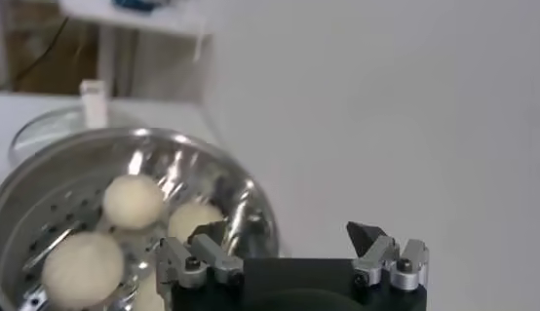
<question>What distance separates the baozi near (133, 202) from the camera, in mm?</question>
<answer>Around 396 mm.</answer>
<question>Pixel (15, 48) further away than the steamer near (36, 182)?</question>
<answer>Yes.</answer>
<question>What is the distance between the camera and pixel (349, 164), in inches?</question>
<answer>Around 20.9 in.</answer>
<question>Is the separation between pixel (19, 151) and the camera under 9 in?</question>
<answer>No.</answer>
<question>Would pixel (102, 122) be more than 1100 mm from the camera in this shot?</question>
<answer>No.</answer>
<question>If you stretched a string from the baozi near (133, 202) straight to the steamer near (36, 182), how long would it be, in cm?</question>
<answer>10.3 cm or so.</answer>
